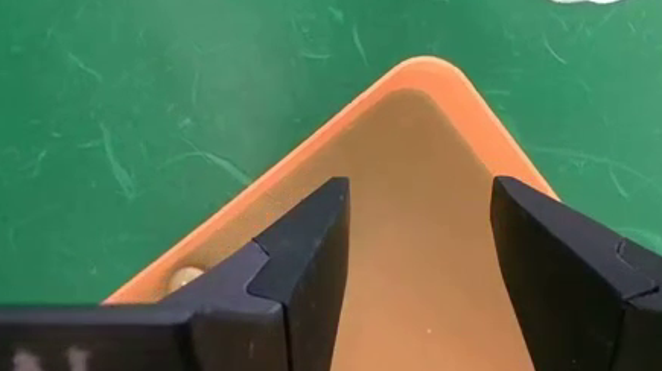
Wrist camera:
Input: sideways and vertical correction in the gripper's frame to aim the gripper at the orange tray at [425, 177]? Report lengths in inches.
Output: Right: 0.4 inches, down: 2.3 inches
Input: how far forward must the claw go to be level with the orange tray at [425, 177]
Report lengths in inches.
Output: About 5.2 inches
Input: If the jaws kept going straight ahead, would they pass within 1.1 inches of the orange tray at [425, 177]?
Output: No
